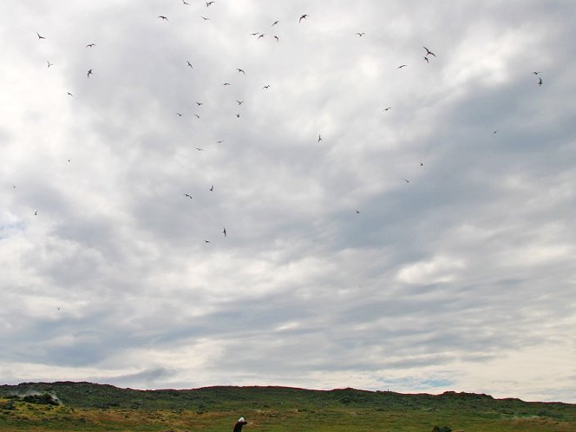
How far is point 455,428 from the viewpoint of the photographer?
65382 mm

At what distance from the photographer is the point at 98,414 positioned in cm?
7668

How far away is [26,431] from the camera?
178ft

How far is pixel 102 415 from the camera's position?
7449 centimetres

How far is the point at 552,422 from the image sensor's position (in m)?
73.0

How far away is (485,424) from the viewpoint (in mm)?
73167

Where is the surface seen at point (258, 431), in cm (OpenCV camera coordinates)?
(-350, 2537, 5993)

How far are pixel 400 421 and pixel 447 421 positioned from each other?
291 inches

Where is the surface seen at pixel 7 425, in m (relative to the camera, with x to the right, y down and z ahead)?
(-31.97, 23.92, 58.50)

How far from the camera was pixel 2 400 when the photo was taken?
7361 centimetres

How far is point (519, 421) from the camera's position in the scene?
76.3 meters

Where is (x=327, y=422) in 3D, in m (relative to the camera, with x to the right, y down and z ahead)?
(5.91, 30.80, 76.05)

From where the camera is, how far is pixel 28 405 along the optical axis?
238 feet
